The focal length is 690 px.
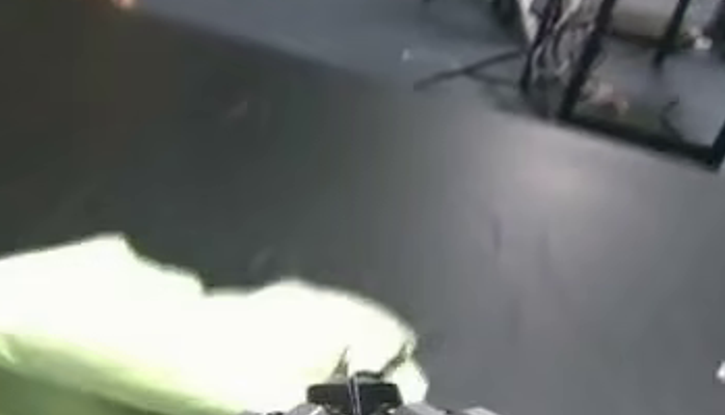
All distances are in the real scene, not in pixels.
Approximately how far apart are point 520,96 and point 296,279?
2289 mm

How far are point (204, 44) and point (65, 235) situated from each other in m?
0.254

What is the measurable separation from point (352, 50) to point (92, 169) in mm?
2352

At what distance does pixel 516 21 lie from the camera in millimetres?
3243

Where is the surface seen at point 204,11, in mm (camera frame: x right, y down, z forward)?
(-639, -789, 2745)

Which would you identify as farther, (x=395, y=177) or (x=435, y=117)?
(x=435, y=117)

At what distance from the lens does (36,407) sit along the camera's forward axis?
0.823 ft

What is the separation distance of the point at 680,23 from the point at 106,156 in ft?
10.700

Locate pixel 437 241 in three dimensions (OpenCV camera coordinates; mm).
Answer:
(42, 20, 395)

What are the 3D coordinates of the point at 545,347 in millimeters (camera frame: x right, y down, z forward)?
(90, 69, 342)

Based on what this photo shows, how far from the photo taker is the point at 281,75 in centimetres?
52.7

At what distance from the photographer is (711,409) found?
0.327 m

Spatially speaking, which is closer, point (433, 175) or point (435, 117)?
point (433, 175)

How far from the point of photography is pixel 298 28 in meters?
2.763

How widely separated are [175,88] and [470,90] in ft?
6.954

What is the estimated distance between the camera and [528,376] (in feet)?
1.063

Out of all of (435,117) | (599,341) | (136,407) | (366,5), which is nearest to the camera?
(136,407)

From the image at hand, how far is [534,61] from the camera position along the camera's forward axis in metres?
2.232

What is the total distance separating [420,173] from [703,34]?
3.557m

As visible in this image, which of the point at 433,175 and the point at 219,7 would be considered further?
the point at 219,7

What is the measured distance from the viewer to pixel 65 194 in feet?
1.214

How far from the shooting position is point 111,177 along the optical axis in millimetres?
388

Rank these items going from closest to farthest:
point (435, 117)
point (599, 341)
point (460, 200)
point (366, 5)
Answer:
point (599, 341) → point (460, 200) → point (435, 117) → point (366, 5)
